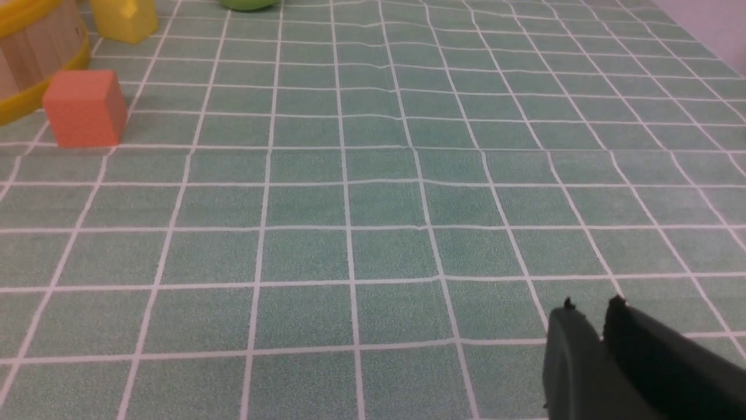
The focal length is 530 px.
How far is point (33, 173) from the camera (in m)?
0.318
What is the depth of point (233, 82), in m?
0.414
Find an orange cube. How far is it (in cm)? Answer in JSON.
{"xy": [84, 98], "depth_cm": 31.9}
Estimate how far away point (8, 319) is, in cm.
24.3
